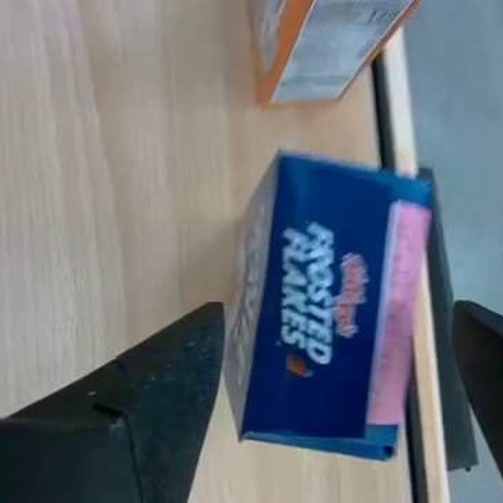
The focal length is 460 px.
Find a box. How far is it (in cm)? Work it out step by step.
Position in the image: (334, 228)
Opposite edges: (302, 446), (346, 166)
Apparent size = sqrt((346 - 302)^2 + (446 - 166)^2) = 283 px
True size: about 7.1 cm
Distance from the camera = focal length * true size / apparent size = 460 * 7.1 / 283 = 11.5 cm
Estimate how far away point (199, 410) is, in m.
0.09
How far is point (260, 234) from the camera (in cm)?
12.4
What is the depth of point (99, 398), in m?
0.06
